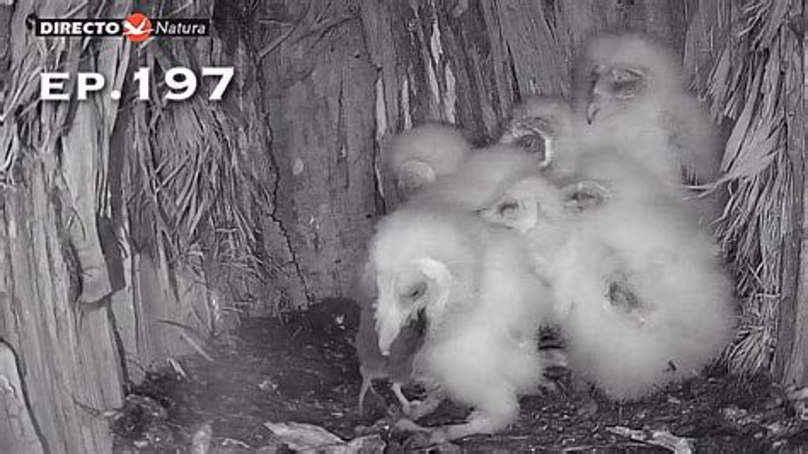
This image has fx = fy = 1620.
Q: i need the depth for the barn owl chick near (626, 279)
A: 1.74 meters
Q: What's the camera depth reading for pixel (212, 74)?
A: 1.71 meters
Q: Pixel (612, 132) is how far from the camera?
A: 1.76 meters
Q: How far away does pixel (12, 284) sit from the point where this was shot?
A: 1.72 meters
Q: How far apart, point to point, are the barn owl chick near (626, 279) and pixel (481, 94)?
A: 0.26 meters
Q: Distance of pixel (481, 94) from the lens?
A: 1.78 meters
